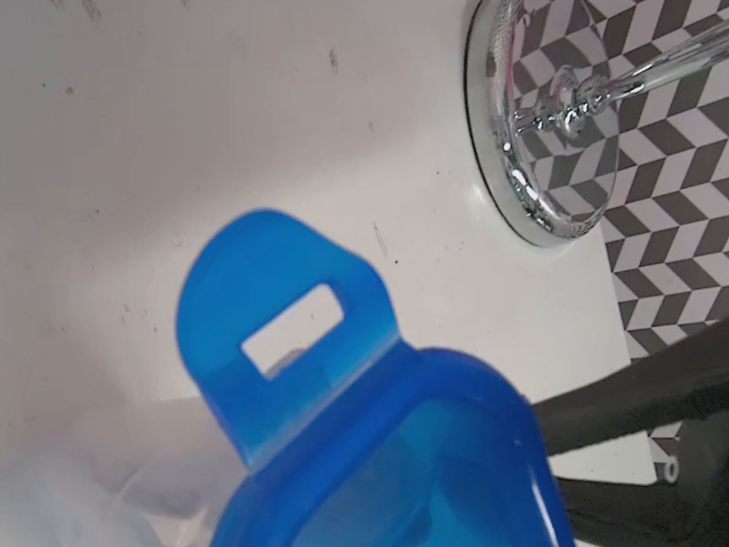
Compare the spot at (523, 283) with the spot at (72, 17): which one is closer to the camera?
The spot at (72, 17)
Roughly how far is the spot at (691, 189) from the spot at (72, 17) in the actual scene (m)?
0.476 metres
Estimate the camera's range to the spot at (397, 7). Report lengths in m.
0.356 metres
Does the spot at (691, 189) or the spot at (507, 147) sit farther from the camera?
The spot at (691, 189)
Range to the spot at (558, 124) (m)?
0.424 metres
Now find how far the spot at (523, 283) is from the spot at (529, 150). Report lengths in m.
0.074 metres
Where along the depth axis is the spot at (529, 150), counting from the camera (m)?
0.403 metres
If you stretched a string from the spot at (397, 7) straight to the spot at (507, 147), how long would it be (m)?
0.095 metres
